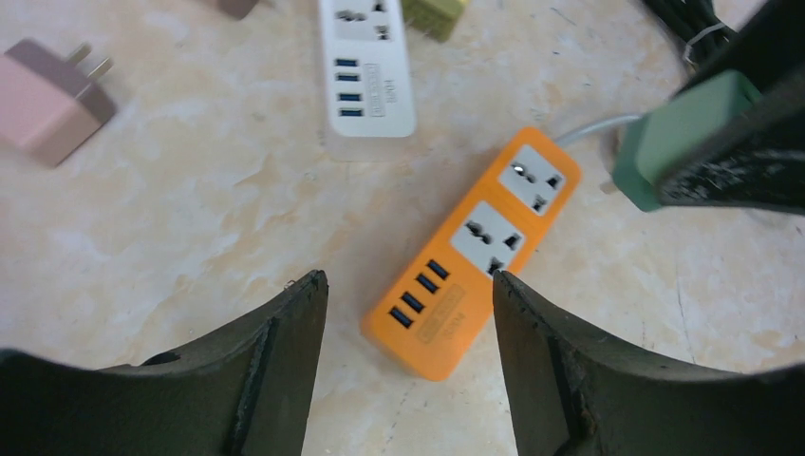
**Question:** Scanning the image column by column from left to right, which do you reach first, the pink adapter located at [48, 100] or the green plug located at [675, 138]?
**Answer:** the pink adapter

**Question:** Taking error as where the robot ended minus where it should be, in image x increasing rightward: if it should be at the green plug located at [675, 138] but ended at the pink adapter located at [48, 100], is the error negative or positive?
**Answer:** negative

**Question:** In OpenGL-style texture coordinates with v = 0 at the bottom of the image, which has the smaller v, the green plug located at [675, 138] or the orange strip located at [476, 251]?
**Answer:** the orange strip

